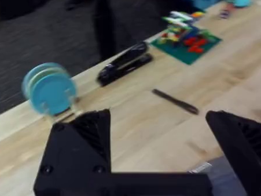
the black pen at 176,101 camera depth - 54.8 cm
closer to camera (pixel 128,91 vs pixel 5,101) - Pixel 128,91
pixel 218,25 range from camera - 75.4 cm
